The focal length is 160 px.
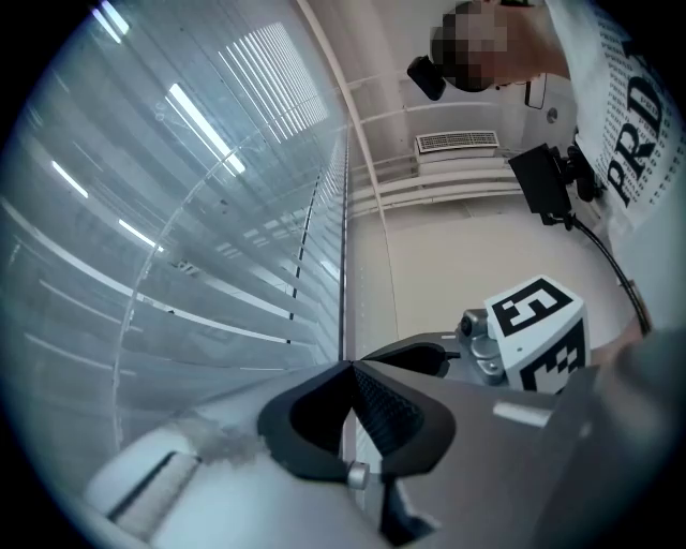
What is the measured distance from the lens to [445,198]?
1.920 m

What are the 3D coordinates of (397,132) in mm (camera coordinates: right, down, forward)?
(679, -1929, 1703)

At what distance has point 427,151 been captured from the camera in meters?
1.581

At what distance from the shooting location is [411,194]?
1.952 meters

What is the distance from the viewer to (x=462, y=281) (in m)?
1.704

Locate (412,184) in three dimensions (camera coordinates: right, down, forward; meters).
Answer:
(0.839, -1.161, 1.832)

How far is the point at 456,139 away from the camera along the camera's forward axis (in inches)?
54.66

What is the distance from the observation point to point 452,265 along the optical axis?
5.997ft

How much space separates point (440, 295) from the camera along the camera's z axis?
1.748m

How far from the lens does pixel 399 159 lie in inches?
79.30

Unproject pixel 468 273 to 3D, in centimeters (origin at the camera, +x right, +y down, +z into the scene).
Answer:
(149.7, -1.6, 170.5)

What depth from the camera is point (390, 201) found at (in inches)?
80.81
